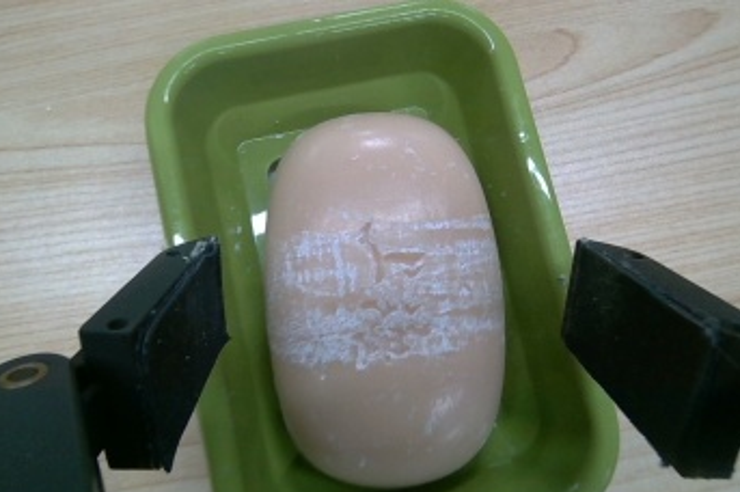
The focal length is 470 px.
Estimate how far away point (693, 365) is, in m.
0.064
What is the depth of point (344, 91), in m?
0.128
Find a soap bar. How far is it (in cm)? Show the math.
Location: (382, 281)
Edges: (385, 115), (385, 486)
Size in the image = 486 − 115 = 371 px
Actual size ≈ 8.6 cm
Depth = focal length × actual size / size in the image = 470 × 8.6 / 371 = 10.9 cm
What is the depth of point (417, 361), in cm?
10.2
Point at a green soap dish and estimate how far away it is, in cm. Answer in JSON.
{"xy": [415, 59], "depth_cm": 12.3}
